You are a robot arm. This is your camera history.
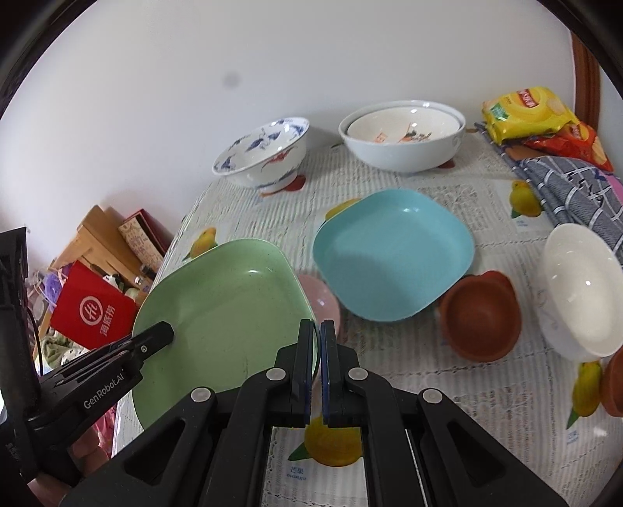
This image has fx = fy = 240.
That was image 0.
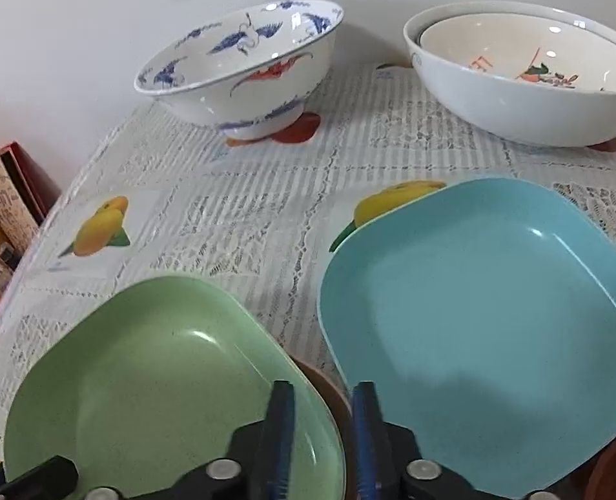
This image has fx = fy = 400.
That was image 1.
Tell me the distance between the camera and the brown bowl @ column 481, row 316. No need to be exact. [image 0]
16 cm
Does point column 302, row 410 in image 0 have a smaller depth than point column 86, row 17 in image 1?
yes
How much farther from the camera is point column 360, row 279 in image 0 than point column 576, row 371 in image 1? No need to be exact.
9 cm
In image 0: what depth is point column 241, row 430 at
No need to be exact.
5 cm
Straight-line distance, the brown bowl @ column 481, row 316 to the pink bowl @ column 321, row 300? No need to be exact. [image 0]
14 cm
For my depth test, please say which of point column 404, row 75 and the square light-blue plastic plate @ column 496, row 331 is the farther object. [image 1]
point column 404, row 75
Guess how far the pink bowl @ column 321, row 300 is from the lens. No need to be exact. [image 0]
19 cm
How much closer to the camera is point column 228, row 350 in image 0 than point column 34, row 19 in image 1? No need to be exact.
23 cm
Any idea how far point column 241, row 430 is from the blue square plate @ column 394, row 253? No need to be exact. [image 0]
22 cm
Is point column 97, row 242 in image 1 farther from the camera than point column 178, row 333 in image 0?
yes
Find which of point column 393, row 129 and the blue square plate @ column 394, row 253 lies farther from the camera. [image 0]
point column 393, row 129
